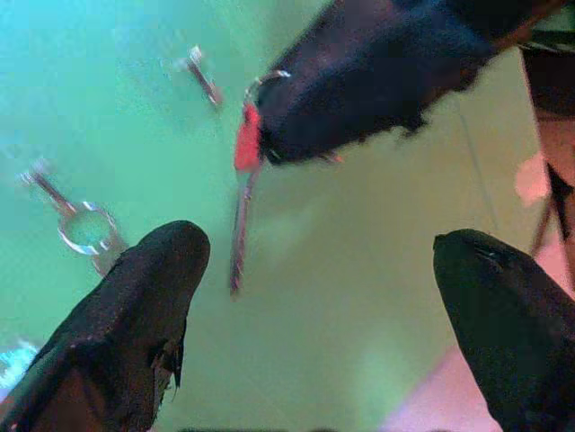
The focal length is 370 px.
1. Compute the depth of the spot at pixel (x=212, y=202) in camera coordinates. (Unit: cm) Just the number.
18.4
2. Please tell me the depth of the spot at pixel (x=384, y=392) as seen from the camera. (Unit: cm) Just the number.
28.8
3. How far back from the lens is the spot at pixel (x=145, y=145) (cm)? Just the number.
16.5
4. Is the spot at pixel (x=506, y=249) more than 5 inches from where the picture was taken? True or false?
False
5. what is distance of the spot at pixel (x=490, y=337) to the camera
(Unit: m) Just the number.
0.074
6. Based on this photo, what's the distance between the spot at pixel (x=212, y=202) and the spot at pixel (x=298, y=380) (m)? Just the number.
0.135
